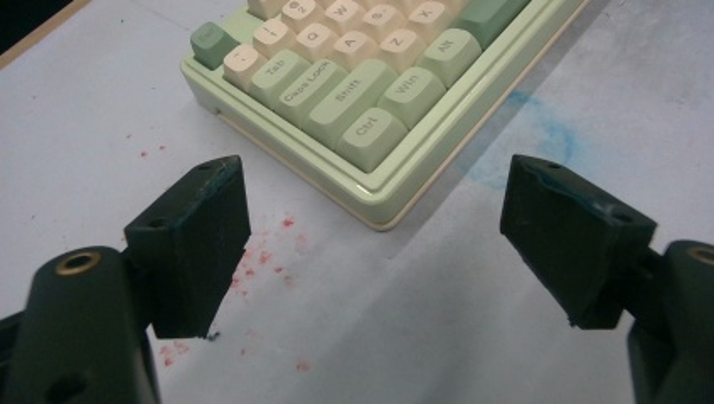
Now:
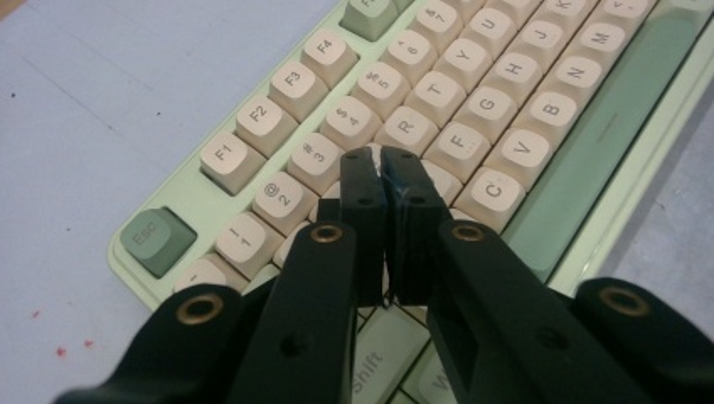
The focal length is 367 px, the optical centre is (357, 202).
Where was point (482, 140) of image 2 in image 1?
out of view
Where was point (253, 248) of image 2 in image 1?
[277, 37]
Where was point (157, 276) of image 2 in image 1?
[212, 70]
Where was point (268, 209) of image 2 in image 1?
[290, 15]
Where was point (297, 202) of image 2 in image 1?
[311, 10]
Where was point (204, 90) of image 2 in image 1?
out of view
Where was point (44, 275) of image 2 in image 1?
[135, 115]
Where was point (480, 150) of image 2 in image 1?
out of view
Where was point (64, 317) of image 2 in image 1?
[147, 136]
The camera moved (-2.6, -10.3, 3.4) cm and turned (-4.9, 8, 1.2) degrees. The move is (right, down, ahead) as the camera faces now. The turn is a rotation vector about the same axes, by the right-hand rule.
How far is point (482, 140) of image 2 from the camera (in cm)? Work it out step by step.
In image 1: out of view, so can't triangulate
Depth ≈ 12.5 cm
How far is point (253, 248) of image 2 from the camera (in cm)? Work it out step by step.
In image 1: (277, 37)
Lens distortion: small
Without the rotation = (277, 37) rotated by (4.9, -8, -1.2) degrees = (212, -8)
Parallax in y = -8 − 248 = -256 px
Pixels from centre = -8 − 202 = -210 px
Depth = (focal length × move down − pixels from centre × move ahead) / parallax = (367 × (-10.3) − (-210) × 3.4) / (-256) = (-3780.1 − (-714)) / (-256) = -3066.1 / (-256) = 12.0 cm
